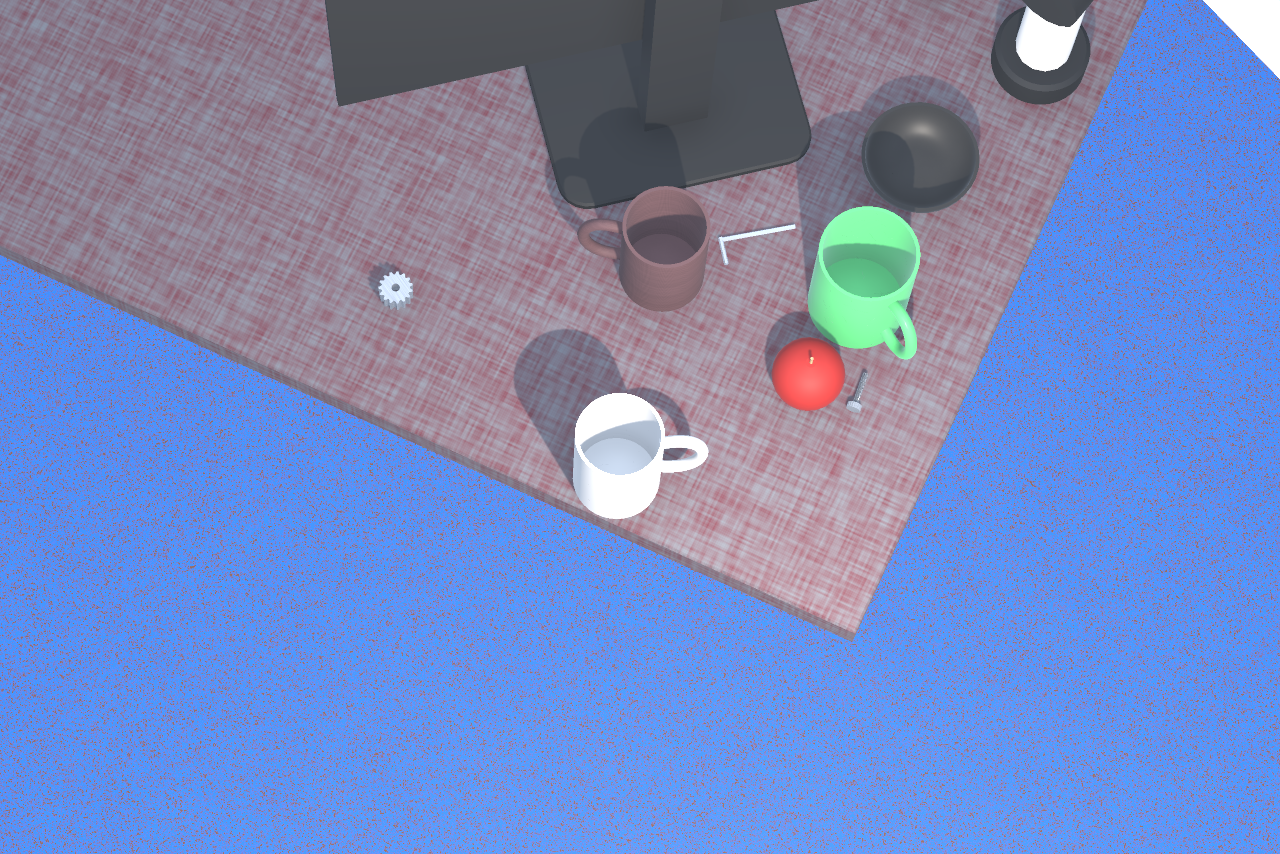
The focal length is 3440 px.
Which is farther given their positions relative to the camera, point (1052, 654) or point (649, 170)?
point (1052, 654)

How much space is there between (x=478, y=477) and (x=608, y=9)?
0.975 metres

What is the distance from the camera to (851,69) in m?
2.932

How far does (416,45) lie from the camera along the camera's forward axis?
8.815 ft

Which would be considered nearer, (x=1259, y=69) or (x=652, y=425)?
(x=652, y=425)

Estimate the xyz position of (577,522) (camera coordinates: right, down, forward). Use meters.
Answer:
(-0.065, 0.100, 3.588)

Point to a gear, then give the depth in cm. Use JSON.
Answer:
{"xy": [394, 295], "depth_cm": 283.6}

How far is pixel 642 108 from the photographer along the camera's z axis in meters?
2.876

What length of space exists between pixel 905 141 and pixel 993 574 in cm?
79.8

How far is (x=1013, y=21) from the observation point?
9.558ft

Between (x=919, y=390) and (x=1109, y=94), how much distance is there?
3.363 ft

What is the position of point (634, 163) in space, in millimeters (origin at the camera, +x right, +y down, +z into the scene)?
(-5, -221, 2887)

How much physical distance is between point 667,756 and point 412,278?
32.61 inches

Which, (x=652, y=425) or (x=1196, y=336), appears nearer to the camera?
(x=652, y=425)

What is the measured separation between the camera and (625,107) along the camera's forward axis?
290.3 centimetres

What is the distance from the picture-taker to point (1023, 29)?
2864 mm

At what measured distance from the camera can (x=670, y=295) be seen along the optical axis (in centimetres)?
282.1

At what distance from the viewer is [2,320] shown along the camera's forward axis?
363.9 cm
